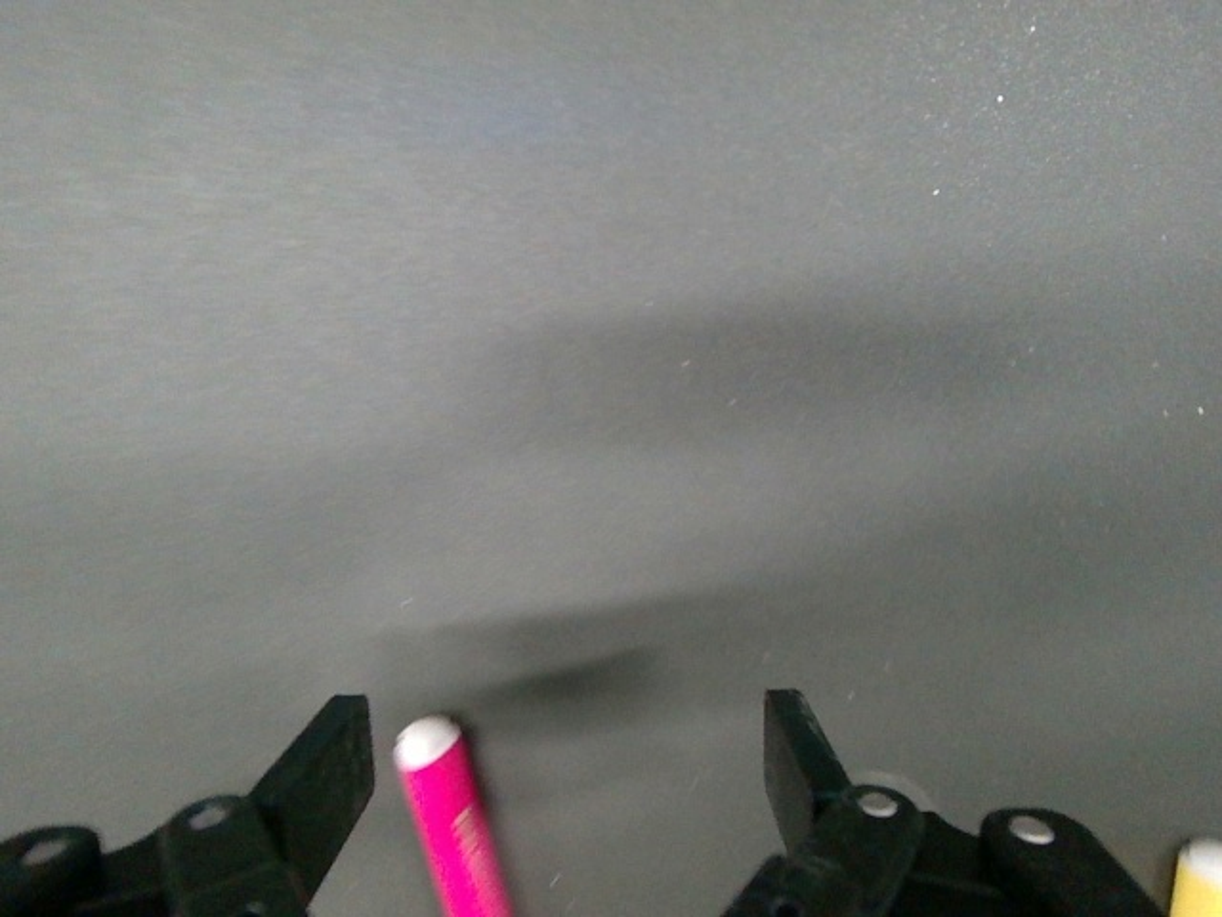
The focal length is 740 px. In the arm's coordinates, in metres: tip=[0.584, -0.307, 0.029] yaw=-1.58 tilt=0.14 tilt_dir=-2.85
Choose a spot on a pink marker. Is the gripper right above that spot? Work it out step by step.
Pink marker: at (430, 749)
Where the gripper would land: (572, 672)
Error right in the image ≈ -0.038 m
Error up in the image ≈ -0.015 m
Image right, in the arm's axes = (cos(yaw), sin(yaw)) = (cos(-1.58), sin(-1.58)) = (-0.009, -1.000)
Image up, in the arm's axes = (-sin(yaw), cos(yaw)) = (1.000, -0.009)
Move = error right × image right + error up × image up = -0.038 × (-0.009, -1.000) + (-0.015) × (1.000, -0.009) = (-0.015, 0.038) m
Target = tip + move = (0.584, -0.307) + (-0.015, 0.038) = (0.569, -0.269) m
Length of the move = √((-0.015)² + 0.038²) = 0.041 m
Lined up (within 0.02 m)? 0.041 ≥ 0.02, so no
